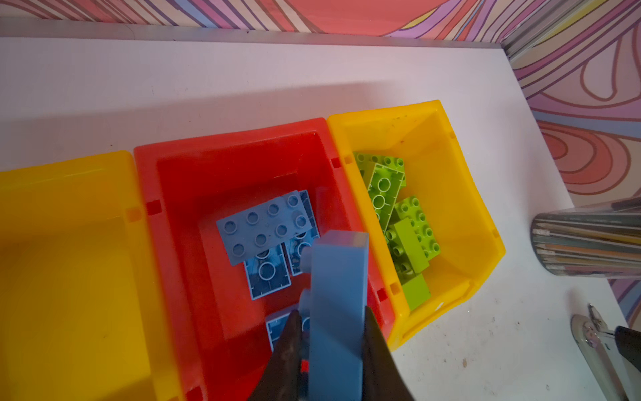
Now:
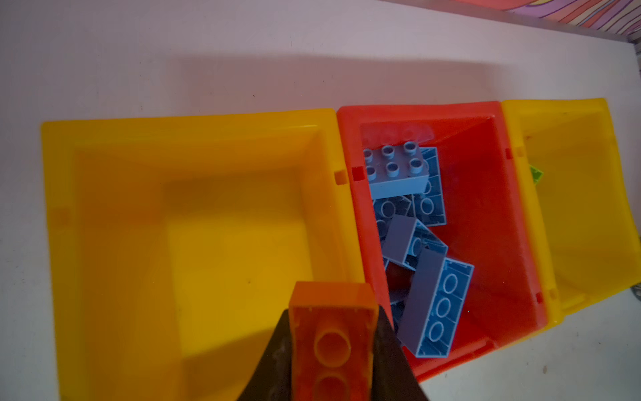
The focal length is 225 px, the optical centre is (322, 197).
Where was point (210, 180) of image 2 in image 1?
[55, 236]
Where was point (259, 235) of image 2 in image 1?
[116, 283]
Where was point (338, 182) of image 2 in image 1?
[130, 220]
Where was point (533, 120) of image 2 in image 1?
[373, 128]
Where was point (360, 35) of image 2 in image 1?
[228, 75]
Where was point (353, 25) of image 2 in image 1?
[220, 67]
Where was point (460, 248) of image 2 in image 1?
hidden
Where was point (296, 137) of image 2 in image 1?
[92, 183]
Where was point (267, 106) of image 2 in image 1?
hidden
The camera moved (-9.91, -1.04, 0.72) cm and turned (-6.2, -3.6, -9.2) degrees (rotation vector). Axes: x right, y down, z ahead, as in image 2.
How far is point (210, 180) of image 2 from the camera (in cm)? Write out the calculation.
Same point in image 1: (55, 236)
Lens distortion: small
Without the rotation = (55, 236) rotated by (6.2, 3.6, 9.2) degrees = (87, 171)
Disparity in x = 87 − 210 = -123 px
Pixels from centre = 87 − 322 = -235 px
Depth = (focal length × move right − pixels from centre × move ahead) ÷ disparity = (225 × (-9.91) − (-235) × 0.72) ÷ (-123) = (-2229.75 − (-169.2)) ÷ (-123) = -2060.55 ÷ (-123) = 16.8 cm
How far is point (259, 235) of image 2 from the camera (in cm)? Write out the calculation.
Same point in image 1: (116, 283)
Lens distortion: small
Without the rotation = (116, 283) rotated by (6.2, 3.6, 9.2) degrees = (137, 223)
Disparity in x = 137 − 259 = -122 px
Pixels from centre = 137 − 322 = -185 px
Depth = (focal length × move right − pixels from centre × move ahead) ÷ disparity = (225 × (-9.91) − (-185) × 0.72) ÷ (-122) = (-2229.75 − (-133.2)) ÷ (-122) = -2096.55 ÷ (-122) = 17.2 cm
